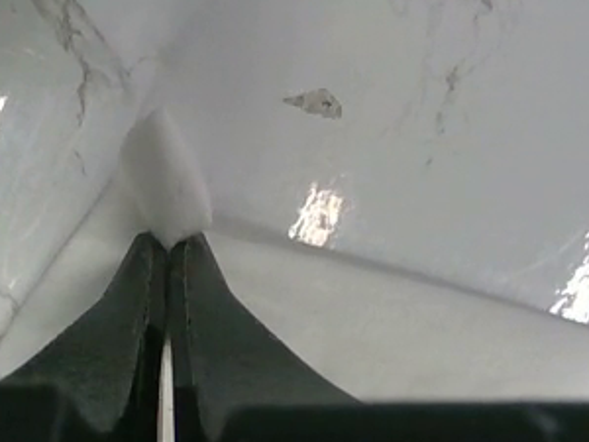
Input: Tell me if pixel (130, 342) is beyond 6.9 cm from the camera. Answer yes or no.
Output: yes
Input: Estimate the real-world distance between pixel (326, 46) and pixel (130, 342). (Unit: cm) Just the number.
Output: 8.2
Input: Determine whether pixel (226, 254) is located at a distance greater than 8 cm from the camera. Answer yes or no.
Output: yes
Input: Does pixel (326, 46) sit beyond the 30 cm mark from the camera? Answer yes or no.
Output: no
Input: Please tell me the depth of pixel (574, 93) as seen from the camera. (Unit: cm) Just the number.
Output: 16.3
